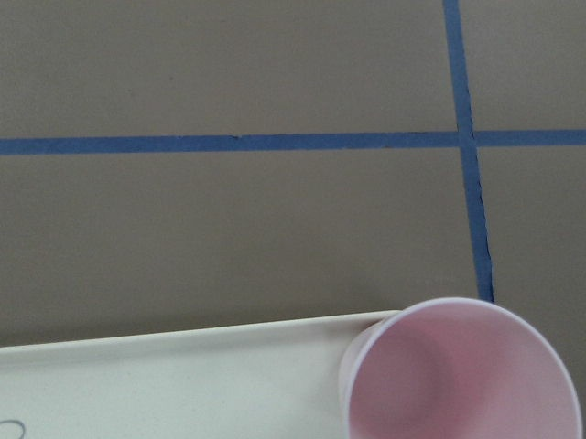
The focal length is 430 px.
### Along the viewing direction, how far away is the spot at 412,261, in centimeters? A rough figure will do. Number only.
23

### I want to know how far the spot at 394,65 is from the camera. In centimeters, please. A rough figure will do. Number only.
26

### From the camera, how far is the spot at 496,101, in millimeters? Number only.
252

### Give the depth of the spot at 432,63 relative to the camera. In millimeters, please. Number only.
256

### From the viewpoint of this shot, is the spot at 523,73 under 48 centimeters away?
yes

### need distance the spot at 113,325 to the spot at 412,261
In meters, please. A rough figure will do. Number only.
0.16

